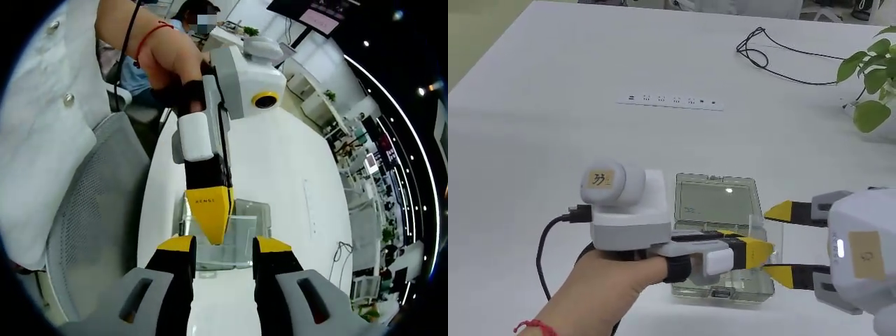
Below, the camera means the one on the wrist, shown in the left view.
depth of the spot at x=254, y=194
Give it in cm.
I'd estimate 41.8 cm.
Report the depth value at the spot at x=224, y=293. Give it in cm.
Close to 25.4 cm.
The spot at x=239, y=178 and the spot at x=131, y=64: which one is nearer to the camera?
The spot at x=239, y=178 is closest.
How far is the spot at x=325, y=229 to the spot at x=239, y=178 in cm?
About 50.2 cm, straight-line.
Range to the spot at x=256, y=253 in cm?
About 8.5 cm.
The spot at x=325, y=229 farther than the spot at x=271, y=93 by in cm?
Depth difference is 40.7 cm.
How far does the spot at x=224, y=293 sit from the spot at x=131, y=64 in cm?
That's roughly 106.5 cm.
